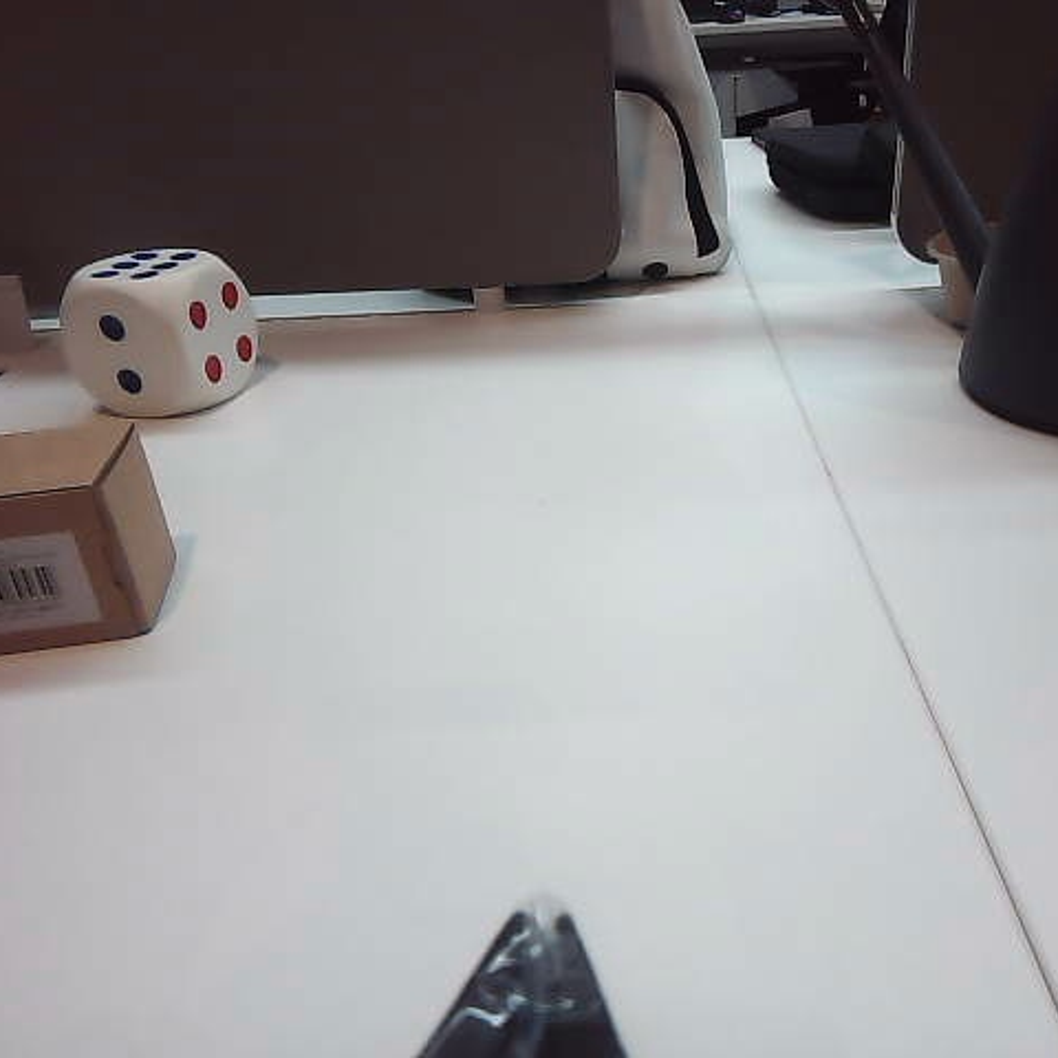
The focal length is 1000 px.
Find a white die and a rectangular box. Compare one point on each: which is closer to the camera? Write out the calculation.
White die: pixel (159, 320), depth ≈ 56.5 cm
Rectangular box: pixel (45, 549), depth ≈ 37.7 cm
Compare the depths: 37.7 < 56.5
Closer: rectangular box
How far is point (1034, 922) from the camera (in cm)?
26.6
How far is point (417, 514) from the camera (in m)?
0.479
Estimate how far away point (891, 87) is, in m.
0.643
